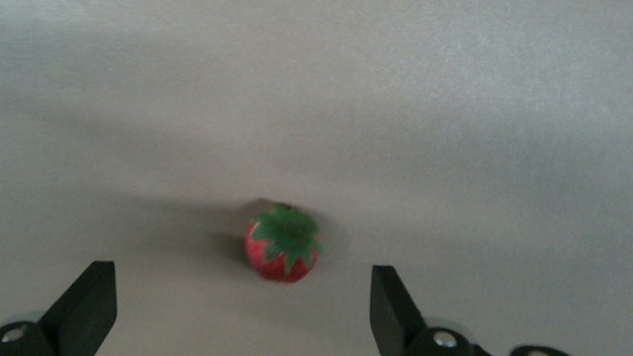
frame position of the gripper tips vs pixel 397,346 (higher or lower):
Higher
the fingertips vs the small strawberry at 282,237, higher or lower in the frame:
Lower
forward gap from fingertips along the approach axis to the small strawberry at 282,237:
0.6 in
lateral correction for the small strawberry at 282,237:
Right
